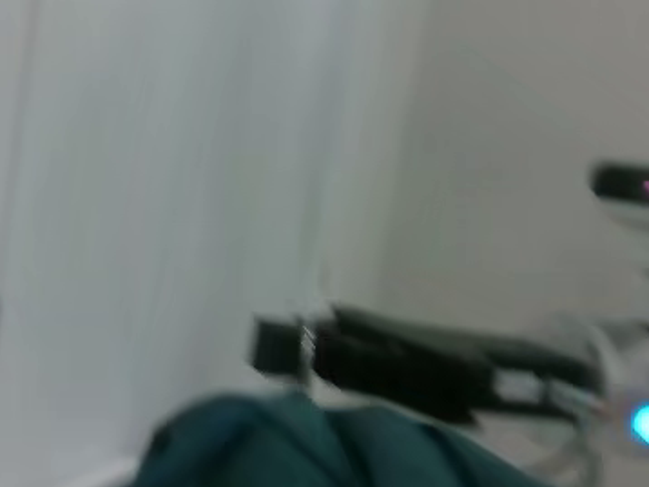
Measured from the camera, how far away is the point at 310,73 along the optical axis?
4.045 feet

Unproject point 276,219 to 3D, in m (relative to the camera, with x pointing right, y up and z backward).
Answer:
(-0.052, 0.026, -1.203)

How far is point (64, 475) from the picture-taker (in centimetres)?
80.9

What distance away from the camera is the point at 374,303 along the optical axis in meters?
1.850

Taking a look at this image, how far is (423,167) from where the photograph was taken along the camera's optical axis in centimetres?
186.0

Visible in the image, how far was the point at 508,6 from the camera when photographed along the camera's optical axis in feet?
5.959

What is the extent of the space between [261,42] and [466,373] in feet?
2.266

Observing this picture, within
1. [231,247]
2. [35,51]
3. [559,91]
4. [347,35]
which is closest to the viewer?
[35,51]

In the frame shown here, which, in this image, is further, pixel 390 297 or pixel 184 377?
pixel 390 297

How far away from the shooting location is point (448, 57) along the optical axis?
1.841 m

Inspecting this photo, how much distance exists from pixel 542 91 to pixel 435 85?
0.551 ft

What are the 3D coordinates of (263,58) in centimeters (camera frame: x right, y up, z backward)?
(-5.9, 18.0, -107.3)

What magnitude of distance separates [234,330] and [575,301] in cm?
83.8

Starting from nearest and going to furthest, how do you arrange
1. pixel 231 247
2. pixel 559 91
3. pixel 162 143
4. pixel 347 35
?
pixel 162 143 < pixel 231 247 < pixel 347 35 < pixel 559 91

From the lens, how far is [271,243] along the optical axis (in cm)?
119.7

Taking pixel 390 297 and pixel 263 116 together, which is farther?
pixel 390 297

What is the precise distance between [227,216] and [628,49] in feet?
3.151

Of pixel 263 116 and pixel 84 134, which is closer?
pixel 84 134

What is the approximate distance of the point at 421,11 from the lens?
1780 mm

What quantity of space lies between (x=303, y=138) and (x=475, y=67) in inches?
25.98

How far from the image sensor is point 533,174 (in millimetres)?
1818

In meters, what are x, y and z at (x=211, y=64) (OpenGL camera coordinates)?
(-0.097, 0.155, -0.946)

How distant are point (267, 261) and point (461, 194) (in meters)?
0.714
